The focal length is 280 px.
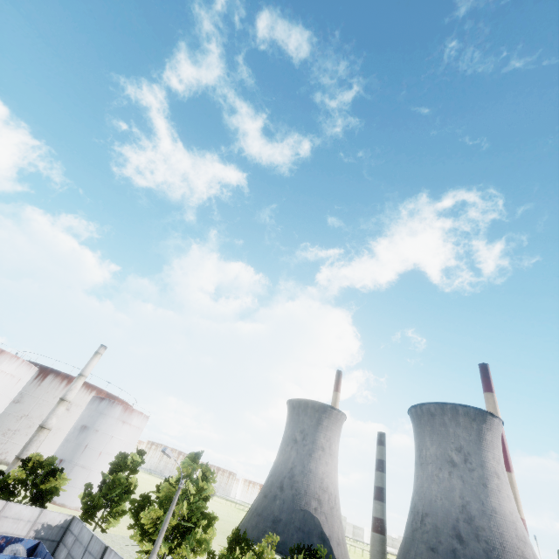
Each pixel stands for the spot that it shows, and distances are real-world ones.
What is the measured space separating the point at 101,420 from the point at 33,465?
30.9 metres

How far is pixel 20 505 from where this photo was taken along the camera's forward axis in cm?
2417

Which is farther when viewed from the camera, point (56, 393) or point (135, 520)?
point (56, 393)

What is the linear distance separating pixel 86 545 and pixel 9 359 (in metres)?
39.1

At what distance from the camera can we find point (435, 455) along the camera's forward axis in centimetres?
7419

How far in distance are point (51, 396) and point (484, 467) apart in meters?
116

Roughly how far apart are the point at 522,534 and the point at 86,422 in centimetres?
9617

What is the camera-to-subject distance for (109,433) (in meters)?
55.0

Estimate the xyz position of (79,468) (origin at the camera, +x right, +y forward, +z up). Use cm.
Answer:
(-3626, 5078, -3436)

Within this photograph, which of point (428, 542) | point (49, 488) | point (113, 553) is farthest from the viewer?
point (428, 542)

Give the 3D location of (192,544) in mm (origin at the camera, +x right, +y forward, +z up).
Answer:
(-6530, 21000, -19917)

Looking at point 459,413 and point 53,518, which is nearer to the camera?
point 53,518

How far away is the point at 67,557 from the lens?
920 inches

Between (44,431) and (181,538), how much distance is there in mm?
43955

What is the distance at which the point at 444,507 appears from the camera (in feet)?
215

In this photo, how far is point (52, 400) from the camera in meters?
78.2

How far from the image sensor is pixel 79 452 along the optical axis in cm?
5206

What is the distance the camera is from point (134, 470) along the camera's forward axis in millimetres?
31203

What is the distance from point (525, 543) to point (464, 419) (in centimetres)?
2462

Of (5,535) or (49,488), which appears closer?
(5,535)

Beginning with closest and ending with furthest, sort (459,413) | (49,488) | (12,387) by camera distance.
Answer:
(49,488)
(12,387)
(459,413)

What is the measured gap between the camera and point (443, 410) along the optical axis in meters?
78.6

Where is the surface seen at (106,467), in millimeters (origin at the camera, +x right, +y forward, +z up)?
(-32896, 53031, -35713)
